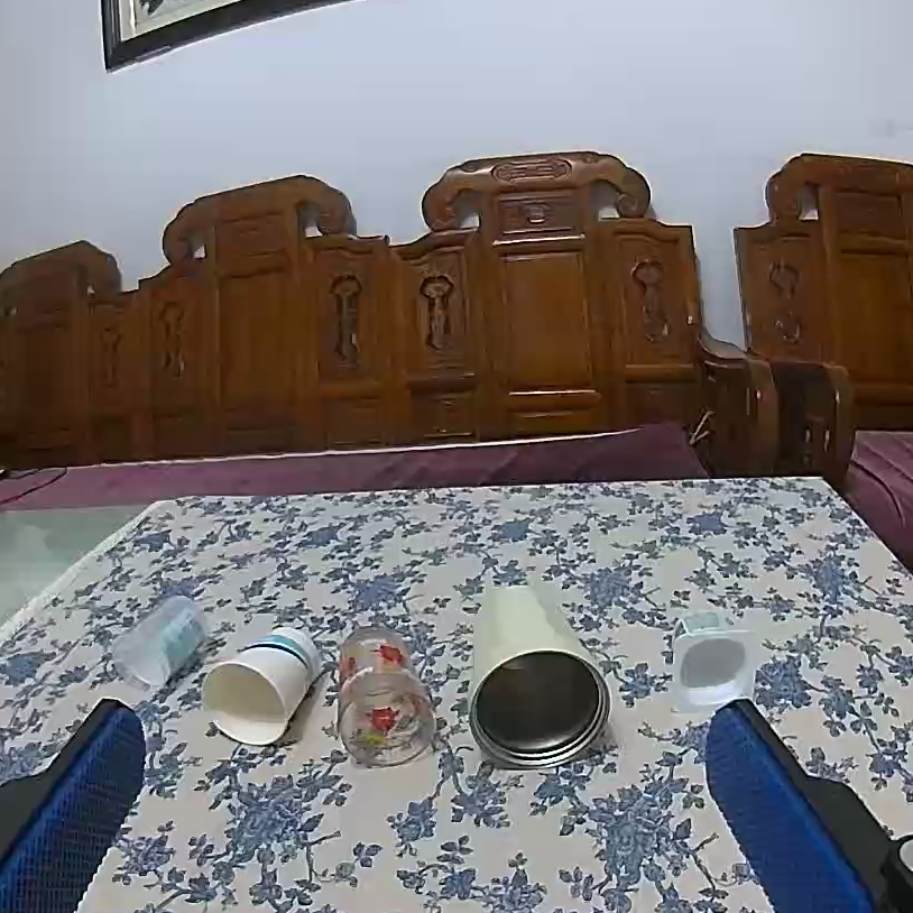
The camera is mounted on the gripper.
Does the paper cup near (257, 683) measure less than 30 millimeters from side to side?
no
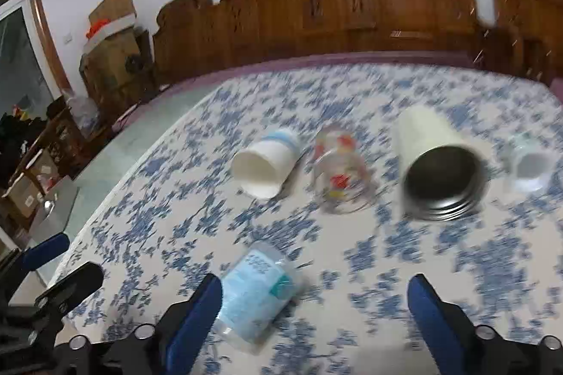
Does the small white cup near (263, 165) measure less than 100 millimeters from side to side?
yes
